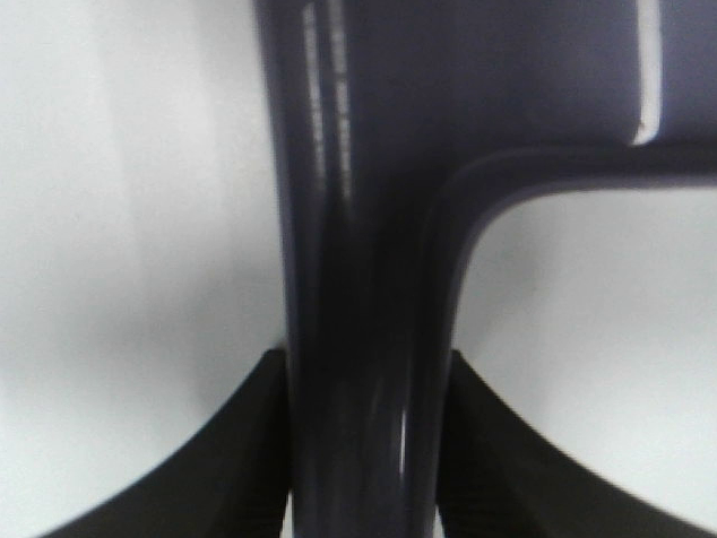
The spot at pixel column 63, row 95 sits 10.1 cm from the camera.
Between the spot at pixel column 55, row 179 and the spot at pixel column 608, row 373, the one that lies farther from the camera is the spot at pixel column 608, row 373.
Taking depth into account, the spot at pixel column 63, row 95 and the spot at pixel column 431, row 433 are 9.5 cm apart.
Relative to the camera, the spot at pixel column 545, row 331 sits at a depth of 13.0 cm.
From where the picture was taken, the spot at pixel column 42, row 266 is about 11.4 cm away.
From the lens, the spot at pixel column 431, row 433 is about 11.5 cm away.
From where the picture was taken, the spot at pixel column 54, row 218 is about 11.0 cm away.
